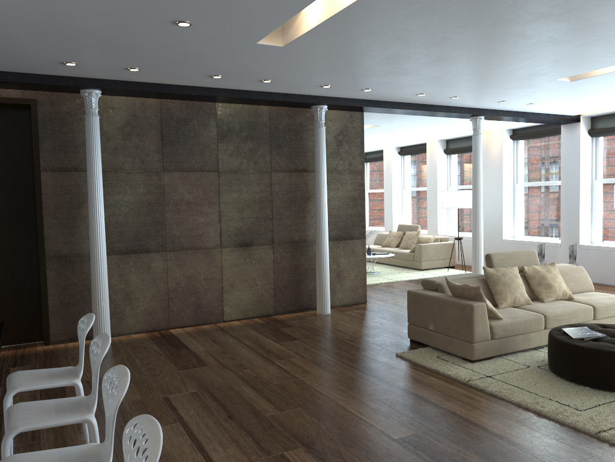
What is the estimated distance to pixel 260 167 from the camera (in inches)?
286

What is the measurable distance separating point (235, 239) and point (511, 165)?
6.96 metres

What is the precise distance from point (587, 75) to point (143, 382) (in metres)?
6.06

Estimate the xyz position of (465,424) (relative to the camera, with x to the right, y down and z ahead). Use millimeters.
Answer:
(1120, 1367, 3770)

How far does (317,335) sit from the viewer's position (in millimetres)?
6336

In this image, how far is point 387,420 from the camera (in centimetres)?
386

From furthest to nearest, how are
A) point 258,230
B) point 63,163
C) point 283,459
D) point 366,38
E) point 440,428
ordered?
point 258,230, point 63,163, point 366,38, point 440,428, point 283,459

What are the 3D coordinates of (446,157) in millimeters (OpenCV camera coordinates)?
(3441, -1806, 13181)

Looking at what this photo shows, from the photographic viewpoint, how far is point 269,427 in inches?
149

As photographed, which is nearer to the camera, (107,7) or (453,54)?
(107,7)

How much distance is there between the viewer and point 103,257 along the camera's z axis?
20.0 ft

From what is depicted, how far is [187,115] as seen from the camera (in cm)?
677

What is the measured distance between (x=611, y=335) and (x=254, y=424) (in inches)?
127

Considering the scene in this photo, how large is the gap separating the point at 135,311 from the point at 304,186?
112 inches

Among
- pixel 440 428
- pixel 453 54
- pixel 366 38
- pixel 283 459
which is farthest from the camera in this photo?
pixel 453 54

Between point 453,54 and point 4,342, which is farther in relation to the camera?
point 4,342

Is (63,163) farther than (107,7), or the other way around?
(63,163)

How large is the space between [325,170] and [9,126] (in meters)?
3.91

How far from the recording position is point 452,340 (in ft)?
17.3

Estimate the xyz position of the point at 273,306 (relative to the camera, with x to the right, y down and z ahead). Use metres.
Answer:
(-0.47, 1.05, 7.44)

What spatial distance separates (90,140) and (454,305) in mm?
4328

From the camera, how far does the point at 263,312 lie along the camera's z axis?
7378mm

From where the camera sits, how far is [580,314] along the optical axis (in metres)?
5.74
